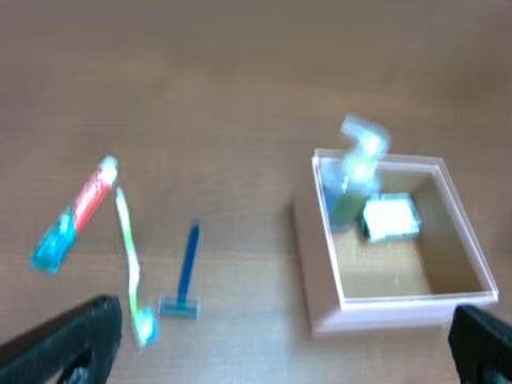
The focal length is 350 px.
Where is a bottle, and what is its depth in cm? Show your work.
Position in the image: (350, 179)
Edge pixels: (327, 163), (379, 189)
Size in pixels = sqrt((379 - 327)**2 + (189 - 163)**2) = 58 px
Actual size ~ 7.2 cm
Depth = focal length * actual size / size in pixels = 350 * 7.2 / 58 = 43.4 cm
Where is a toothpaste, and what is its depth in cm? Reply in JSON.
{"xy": [63, 233], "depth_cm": 39.5}
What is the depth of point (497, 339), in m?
0.074
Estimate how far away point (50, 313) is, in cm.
35.9
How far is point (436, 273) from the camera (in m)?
0.469
